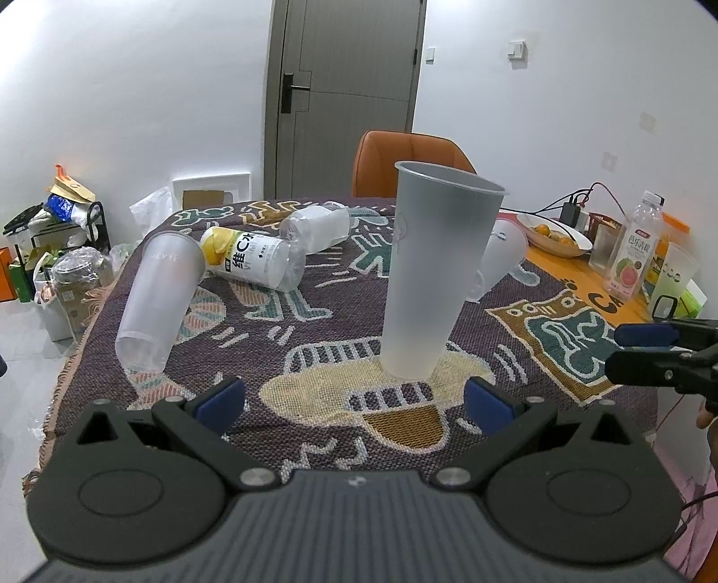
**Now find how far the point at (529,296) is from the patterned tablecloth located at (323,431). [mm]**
367 millimetres

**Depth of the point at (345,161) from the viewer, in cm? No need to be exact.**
184 centimetres

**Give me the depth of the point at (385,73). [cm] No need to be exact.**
161 centimetres

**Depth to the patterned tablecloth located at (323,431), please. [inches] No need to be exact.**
10 inches

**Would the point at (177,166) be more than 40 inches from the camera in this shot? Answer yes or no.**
Yes

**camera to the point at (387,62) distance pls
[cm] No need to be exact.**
157 centimetres

